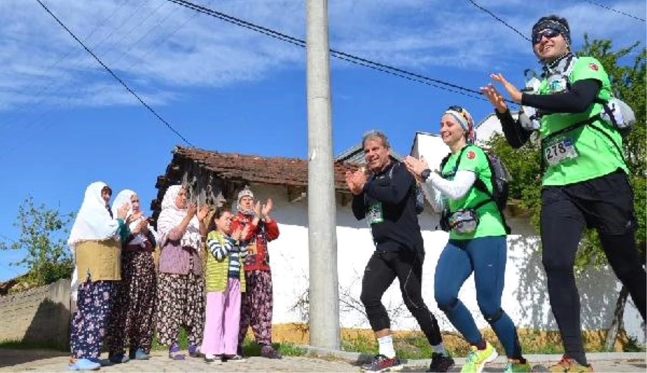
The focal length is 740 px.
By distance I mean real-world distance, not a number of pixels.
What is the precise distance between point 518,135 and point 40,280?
2028 centimetres

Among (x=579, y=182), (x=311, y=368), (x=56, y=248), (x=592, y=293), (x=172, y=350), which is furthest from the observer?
(x=56, y=248)

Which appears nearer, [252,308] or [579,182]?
[579,182]

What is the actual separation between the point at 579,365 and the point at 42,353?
8.83 m

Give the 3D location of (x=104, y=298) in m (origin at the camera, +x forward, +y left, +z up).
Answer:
(6.89, 2.03, -1.04)

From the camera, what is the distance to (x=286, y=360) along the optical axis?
7.18 m

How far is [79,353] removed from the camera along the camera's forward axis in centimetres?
668

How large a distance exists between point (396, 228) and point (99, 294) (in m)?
2.86

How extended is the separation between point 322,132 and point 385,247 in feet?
9.27

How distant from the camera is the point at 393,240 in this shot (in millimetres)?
6035

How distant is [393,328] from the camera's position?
51.8 feet

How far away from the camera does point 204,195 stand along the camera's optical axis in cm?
1650

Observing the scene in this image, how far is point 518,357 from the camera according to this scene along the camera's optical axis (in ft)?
16.7

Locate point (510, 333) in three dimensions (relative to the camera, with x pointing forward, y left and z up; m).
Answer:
(5.09, -1.28, -1.00)

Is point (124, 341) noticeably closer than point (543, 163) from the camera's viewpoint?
No

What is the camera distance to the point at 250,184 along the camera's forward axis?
49.1 ft

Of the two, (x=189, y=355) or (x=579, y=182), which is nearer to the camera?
(x=579, y=182)

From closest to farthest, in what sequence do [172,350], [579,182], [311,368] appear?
[579,182], [311,368], [172,350]

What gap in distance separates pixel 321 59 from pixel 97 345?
412 centimetres

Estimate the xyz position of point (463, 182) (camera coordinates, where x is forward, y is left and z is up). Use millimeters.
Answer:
(5020, -944, 27)

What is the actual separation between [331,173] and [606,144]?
4.48 m

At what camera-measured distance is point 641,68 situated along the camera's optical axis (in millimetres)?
17812

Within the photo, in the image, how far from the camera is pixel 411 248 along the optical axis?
238 inches
